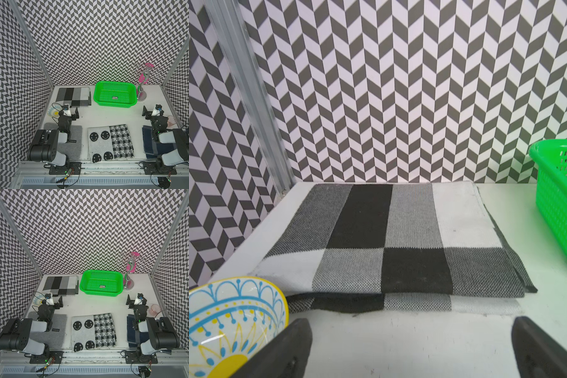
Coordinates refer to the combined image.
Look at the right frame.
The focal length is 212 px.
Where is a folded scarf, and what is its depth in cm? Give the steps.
Location: (391, 242)
Opposite edges: (273, 246), (510, 247)
Size in the image = sqrt((510 - 273)^2 + (247 - 246)^2) = 237 px
Real size ≈ 33.4 cm
Distance from the camera = focal length * real size / size in the image = 212 * 33.4 / 237 = 29.9 cm
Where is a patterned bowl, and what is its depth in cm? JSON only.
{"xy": [194, 327], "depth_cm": 18.2}
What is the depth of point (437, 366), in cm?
18.8
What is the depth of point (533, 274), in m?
0.263
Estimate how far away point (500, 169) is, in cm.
47.6
